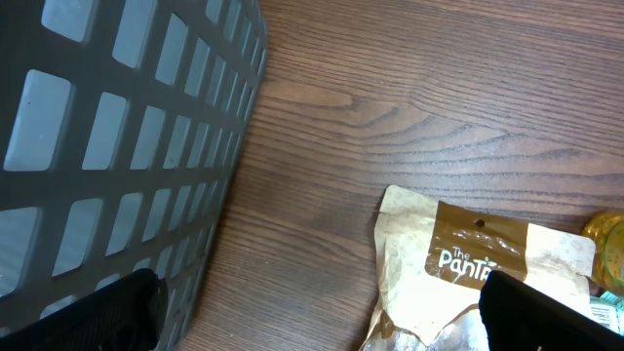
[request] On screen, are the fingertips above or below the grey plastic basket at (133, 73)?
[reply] Below
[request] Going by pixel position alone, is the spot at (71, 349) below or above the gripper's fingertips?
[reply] Below
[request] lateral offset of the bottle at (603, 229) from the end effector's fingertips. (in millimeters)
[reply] 213 millimeters right
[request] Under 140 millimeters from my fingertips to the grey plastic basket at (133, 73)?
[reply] Yes
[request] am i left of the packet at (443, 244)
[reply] Yes
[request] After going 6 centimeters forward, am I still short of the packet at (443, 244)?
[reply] Yes
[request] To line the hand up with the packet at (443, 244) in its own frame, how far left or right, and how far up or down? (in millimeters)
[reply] 100 millimeters right, 80 millimeters down
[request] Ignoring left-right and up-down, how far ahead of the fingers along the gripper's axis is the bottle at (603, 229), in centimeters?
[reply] 11.9 centimeters
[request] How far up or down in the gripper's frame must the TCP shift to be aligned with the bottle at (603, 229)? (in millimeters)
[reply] 64 millimeters down
